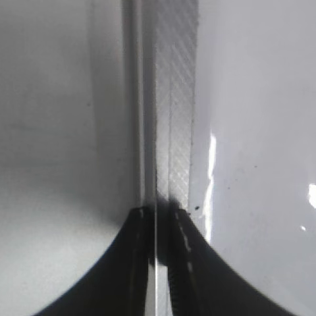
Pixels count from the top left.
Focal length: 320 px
how far in front of the tool tip is the grey frame strip seen at (174,98), along the approach 0.6 cm.
How far is the grey frame strip seen at (174,98) from the tool's pointing line, up or down, in the wrist camera image? 5.3 cm up.
Sideways move to line up with the grey frame strip seen at (174,98), please. 0.6 cm right.
